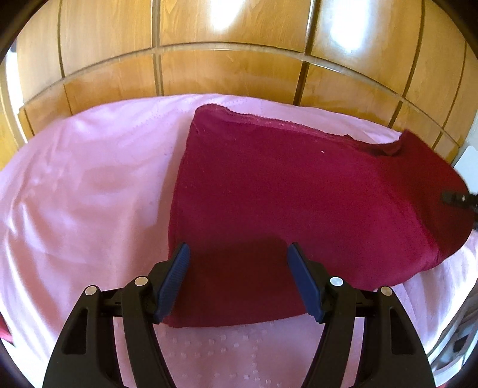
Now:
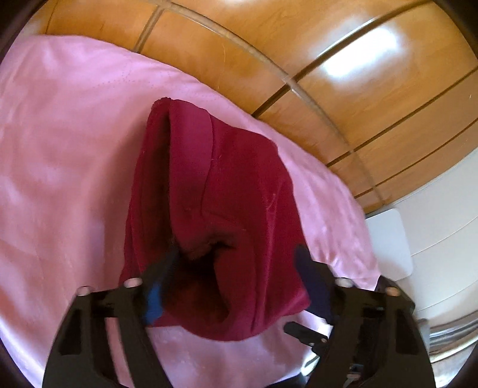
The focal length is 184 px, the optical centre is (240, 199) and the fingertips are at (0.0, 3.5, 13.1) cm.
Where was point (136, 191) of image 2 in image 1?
[176, 193]
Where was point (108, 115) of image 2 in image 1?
[148, 145]
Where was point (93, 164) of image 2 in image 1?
[139, 182]
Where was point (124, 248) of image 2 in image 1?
[167, 245]
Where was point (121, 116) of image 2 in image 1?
[160, 141]
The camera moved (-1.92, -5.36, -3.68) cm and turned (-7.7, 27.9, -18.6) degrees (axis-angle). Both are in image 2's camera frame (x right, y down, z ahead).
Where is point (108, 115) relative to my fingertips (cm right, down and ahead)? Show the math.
In image 1: (148, 145)
Lens distortion: large, but it has little effect on this depth
Without the rotation = (148, 145) rotated by (7.7, -27.9, 18.6) degrees = (17, 17)
Parallax in y = 17 - 115 = -98 px
Pixels from centre = 17 - 199 = -182 px
Depth = (focal length · move down - pixels from centre · move ahead) / parallax = (184 · (-5.36) - (-182) · (-3.68)) / (-98) = (-986.24 - 669.76) / (-98) = -1656 / (-98) = 16.9 cm
Right of the camera ≈ -16.6 cm
Down from the camera ≈ -10.5 cm
From the fingertips = (right, down, depth) - fingertips = (-16.6, -10.5, 16.9) - (0.0, 3.5, 13.1) = (-16.6, -14.0, 3.8) cm
If I closed now, would that point be between the fingertips? no
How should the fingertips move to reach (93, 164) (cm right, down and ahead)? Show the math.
In image 1: (139, 182)
Lens distortion: too large to triangulate
Depth by eye ≈ 15.0 cm
Right of the camera ≈ -15.9 cm
Down from the camera ≈ -3.8 cm
From the fingertips = (right, down, depth) - fingertips = (-15.9, -3.8, 15.0) - (0.0, 3.5, 13.1) = (-15.9, -7.3, 1.9) cm
If I closed now, would that point be between the fingertips? no
